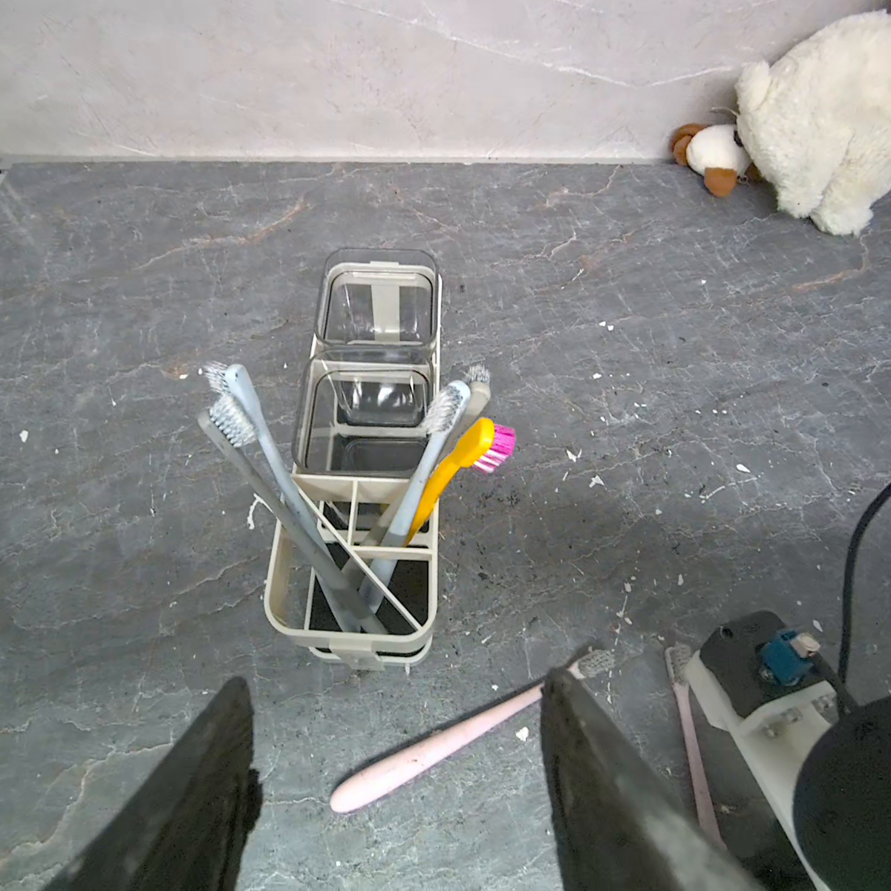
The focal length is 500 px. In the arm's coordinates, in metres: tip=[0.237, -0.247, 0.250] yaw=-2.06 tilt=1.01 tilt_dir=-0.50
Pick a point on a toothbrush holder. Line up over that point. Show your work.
Toothbrush holder: at (273, 575)
Spot straight below the gripper: (390, 734)
Gap right in the picture ≈ -0.055 m
Gap up in the picture ≈ 0.059 m
Picture right, in the arm's axes = (cos(yaw), sin(yaw)) = (cos(-2.06), sin(-2.06)) = (-0.470, -0.883)
Picture up, in the arm's axes = (-sin(yaw), cos(yaw)) = (0.883, -0.470)
Move = gap right * picture right + gap up * picture up = -0.055 * (-0.470, -0.883) + 0.059 * (0.883, -0.470) = (0.078, 0.021) m
New position = tip + move = (0.237, -0.247) + (0.078, 0.021) = (0.315, -0.226) m
Length of the move = sqrt(0.078^2 + 0.021^2) = 0.081 m
Lined up to begin with (within 0.02 m)? 0.081 >= 0.02, so no
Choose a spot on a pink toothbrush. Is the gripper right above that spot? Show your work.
Pink toothbrush: at (425, 759)
Spot straight below the gripper: (390, 734)
Gap right in the picture ≈ 0.020 m
Gap up in the picture ≈ -0.012 m
Picture right, in the arm's axes = (cos(yaw), sin(yaw)) = (cos(-2.06), sin(-2.06)) = (-0.470, -0.883)
Picture up, in the arm's axes = (-sin(yaw), cos(yaw)) = (0.883, -0.470)
Move = gap right * picture right + gap up * picture up = 0.020 * (-0.470, -0.883) + (-0.012) * (0.883, -0.470) = (-0.020, -0.012) m
New position = tip + move = (0.237, -0.247) + (-0.020, -0.012) = (0.217, -0.259) m
Length of the move = sqrt((-0.020)^2 + (-0.012)^2) = 0.023 m
Lined up (within 0.02 m)? 0.023 >= 0.02, so no
